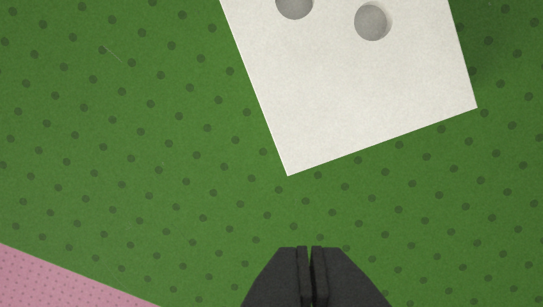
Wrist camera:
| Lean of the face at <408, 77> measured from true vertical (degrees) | 90 |
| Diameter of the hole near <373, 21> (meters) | 0.015 |
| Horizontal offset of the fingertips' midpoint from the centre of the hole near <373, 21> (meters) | 0.070 |
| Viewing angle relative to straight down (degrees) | 12 |
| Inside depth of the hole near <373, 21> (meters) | 0.009 |
